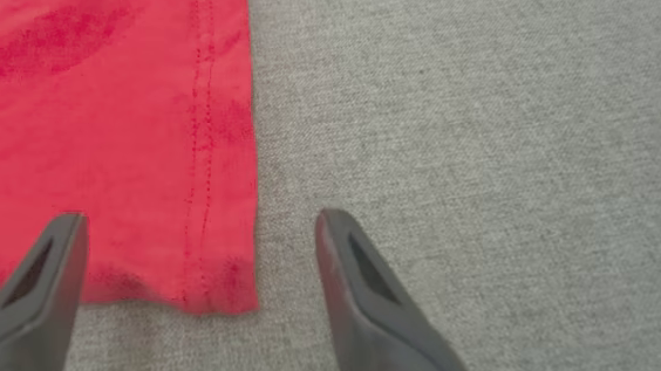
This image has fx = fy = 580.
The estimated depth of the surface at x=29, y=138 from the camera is 16.4 centimetres.
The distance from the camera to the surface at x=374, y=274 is 9.7 centimetres.
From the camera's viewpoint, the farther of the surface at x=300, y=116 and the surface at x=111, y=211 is the surface at x=300, y=116.
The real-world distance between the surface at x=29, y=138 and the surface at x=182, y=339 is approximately 8.5 centimetres.
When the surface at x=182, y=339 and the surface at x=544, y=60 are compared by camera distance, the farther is the surface at x=544, y=60.
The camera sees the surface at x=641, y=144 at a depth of 16.5 centimetres.
